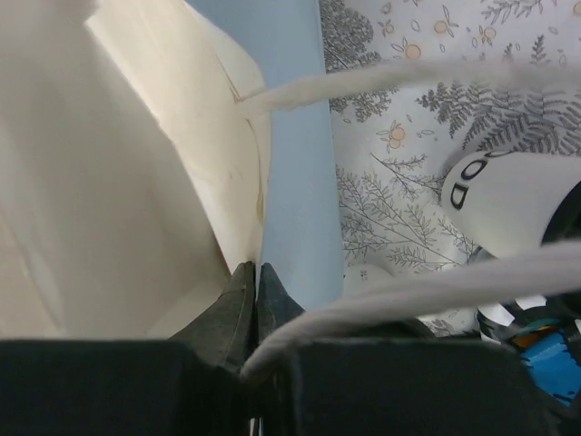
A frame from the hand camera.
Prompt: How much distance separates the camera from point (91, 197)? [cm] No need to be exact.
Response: 20 cm

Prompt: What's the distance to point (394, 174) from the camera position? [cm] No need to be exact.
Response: 33 cm

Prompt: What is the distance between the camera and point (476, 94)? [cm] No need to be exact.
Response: 30 cm

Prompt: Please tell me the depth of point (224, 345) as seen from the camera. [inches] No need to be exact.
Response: 3 in

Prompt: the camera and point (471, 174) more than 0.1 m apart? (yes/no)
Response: yes

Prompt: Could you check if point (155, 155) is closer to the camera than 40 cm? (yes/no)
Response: yes

